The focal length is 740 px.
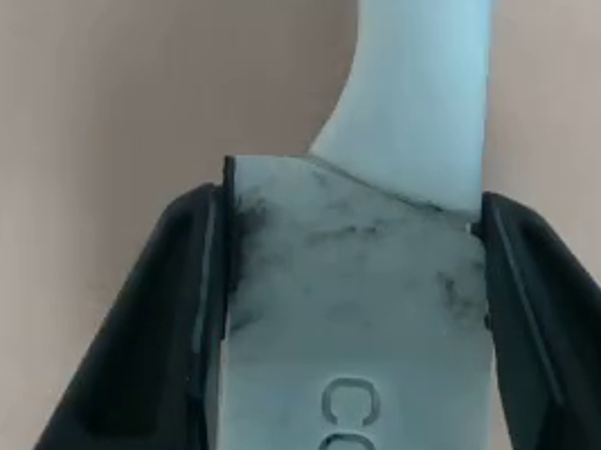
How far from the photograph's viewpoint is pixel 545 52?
0.635 feet

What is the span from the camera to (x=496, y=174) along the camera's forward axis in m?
0.184

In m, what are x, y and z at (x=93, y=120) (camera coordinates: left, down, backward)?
(0.052, -0.026, -0.186)

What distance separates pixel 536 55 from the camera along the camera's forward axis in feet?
0.634

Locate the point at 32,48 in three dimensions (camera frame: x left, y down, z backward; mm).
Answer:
(70, -46, -191)

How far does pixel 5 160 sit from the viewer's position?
18.2 cm

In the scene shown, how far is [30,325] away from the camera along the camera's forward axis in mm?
170

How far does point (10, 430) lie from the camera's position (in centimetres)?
16.3

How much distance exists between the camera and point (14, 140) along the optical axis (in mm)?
183

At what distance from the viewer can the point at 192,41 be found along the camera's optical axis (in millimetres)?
193

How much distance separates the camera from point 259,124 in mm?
186

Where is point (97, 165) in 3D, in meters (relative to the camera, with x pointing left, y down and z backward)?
(0.050, -0.015, -0.182)
